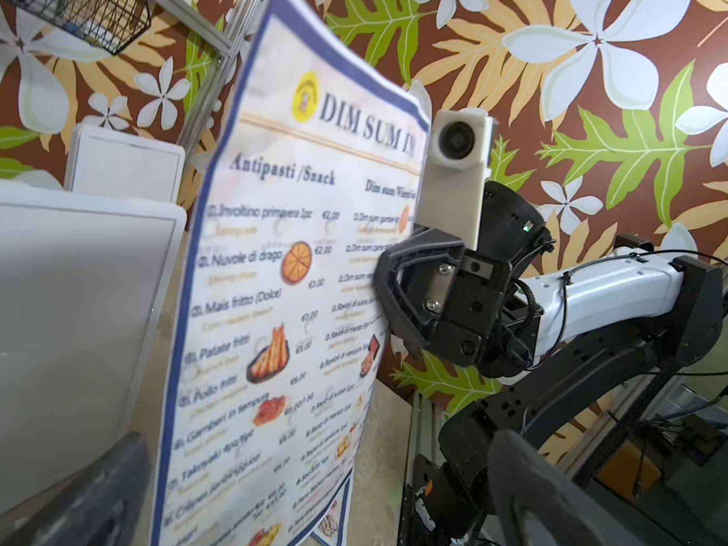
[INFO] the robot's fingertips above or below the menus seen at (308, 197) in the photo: below
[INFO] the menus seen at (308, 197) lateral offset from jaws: left by 6 mm
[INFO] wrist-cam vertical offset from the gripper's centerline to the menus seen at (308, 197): up by 49 mm
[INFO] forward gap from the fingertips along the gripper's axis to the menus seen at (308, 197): 48 mm
